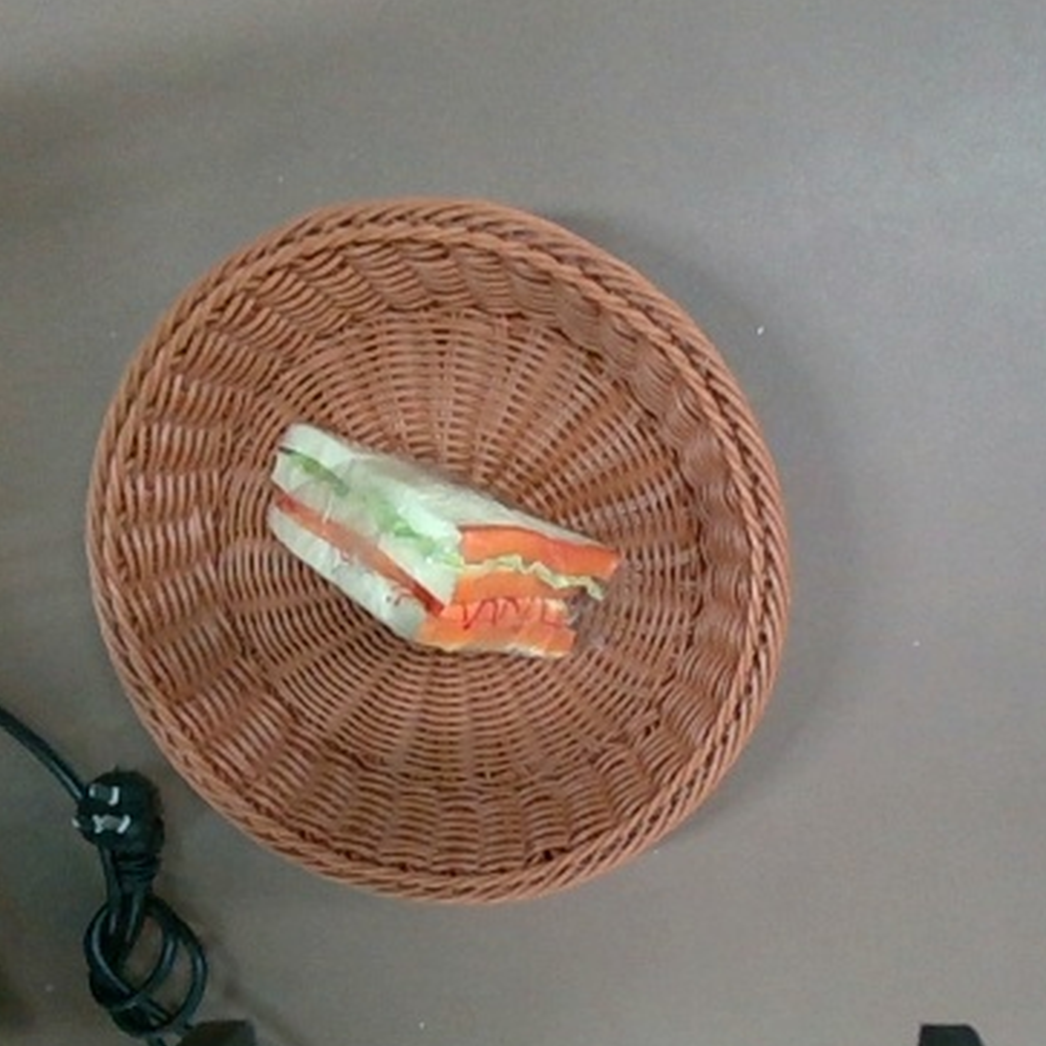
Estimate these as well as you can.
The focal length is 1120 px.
Give your best guess for how wide the basket is. (Unit: centimetres) Format: JSON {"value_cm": 29.2}
